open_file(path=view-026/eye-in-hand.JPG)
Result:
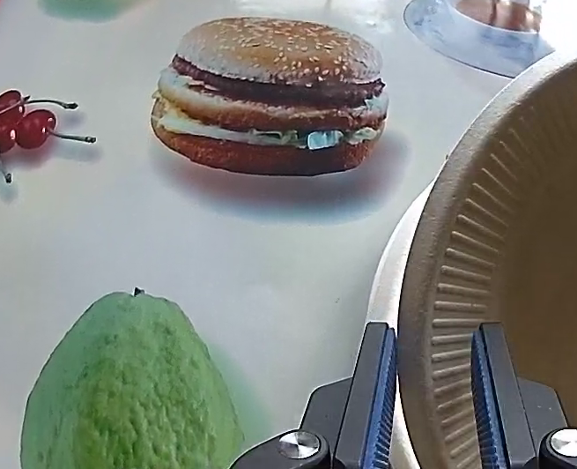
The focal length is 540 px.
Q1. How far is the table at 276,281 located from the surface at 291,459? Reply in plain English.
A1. My estimate is 0.100 meters.

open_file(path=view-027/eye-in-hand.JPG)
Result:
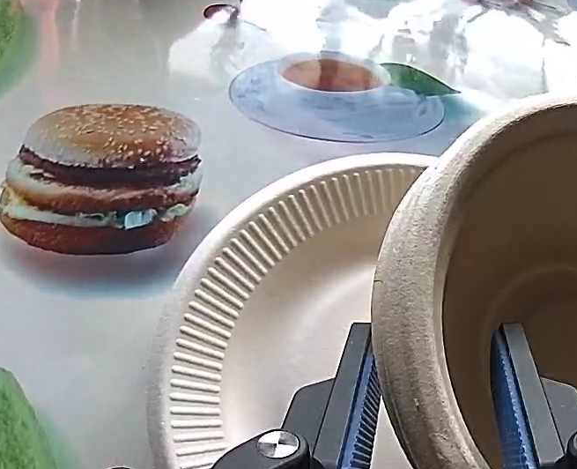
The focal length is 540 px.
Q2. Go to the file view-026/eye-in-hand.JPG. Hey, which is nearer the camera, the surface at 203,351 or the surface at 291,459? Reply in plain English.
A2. The surface at 291,459 sits closer.

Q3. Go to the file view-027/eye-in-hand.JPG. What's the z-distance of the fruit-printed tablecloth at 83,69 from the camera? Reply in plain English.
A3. I'd say 0.263 meters.

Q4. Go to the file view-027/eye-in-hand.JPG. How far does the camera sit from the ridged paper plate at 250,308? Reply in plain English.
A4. Estimated at 0.176 meters.

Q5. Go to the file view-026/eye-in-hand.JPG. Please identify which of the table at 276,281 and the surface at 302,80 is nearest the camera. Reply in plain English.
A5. The table at 276,281 is nearer the lens.

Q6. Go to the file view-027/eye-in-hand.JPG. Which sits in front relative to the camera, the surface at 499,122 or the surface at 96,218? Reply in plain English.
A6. I'd say the surface at 499,122.

